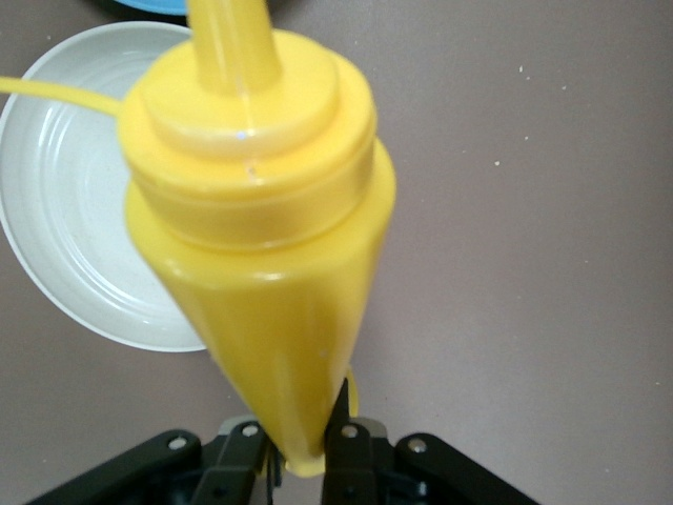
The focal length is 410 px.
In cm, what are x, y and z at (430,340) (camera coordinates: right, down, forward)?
(6.6, 6.3, 29.5)

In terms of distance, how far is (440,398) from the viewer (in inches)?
12.03

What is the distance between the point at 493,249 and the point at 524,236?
22 millimetres

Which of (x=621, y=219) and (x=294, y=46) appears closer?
(x=294, y=46)

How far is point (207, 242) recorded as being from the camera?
0.057m

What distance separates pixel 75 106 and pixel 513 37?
0.274 metres

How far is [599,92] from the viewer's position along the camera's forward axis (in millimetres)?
256

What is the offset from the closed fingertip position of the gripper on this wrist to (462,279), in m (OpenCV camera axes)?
(0.097, -0.042, 0.121)

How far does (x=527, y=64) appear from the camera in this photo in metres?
0.253

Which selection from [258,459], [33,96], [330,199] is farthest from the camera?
[33,96]

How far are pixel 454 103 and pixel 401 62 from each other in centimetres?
4.3

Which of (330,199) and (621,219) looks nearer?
(330,199)

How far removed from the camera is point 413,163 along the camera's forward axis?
267 mm

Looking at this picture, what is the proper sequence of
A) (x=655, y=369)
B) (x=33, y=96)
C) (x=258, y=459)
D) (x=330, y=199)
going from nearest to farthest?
(x=330, y=199), (x=258, y=459), (x=33, y=96), (x=655, y=369)

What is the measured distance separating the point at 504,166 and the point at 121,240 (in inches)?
10.23

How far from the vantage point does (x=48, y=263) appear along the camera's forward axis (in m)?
0.264

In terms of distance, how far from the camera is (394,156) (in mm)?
266

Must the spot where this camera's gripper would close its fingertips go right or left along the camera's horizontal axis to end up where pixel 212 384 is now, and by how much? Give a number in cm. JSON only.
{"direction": "left", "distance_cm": 8.4}

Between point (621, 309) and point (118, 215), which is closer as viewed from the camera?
point (118, 215)

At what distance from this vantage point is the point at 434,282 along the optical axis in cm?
28.5

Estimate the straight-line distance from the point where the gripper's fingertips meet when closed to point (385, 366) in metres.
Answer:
0.145

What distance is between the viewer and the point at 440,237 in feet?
0.912

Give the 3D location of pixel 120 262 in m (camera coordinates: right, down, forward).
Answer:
(-0.149, 0.006, 0.275)

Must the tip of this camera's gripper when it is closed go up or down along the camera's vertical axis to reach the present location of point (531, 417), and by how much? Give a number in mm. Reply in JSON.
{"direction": "down", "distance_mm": 65}

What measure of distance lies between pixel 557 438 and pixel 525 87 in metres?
0.260

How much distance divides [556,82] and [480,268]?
128 millimetres

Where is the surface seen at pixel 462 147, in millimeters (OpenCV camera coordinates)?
(80, -69, 265)
